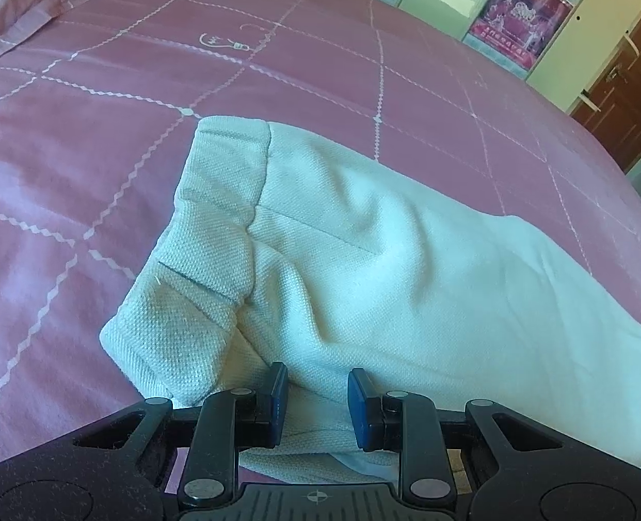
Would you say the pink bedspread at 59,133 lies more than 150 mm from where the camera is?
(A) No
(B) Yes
B
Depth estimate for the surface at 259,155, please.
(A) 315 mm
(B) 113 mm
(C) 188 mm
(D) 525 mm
C
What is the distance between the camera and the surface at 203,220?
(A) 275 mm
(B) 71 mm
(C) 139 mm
C
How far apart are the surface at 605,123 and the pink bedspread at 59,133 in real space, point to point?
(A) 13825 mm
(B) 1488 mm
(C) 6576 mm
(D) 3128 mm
D
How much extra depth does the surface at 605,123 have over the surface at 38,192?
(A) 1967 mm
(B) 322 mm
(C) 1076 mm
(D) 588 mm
A
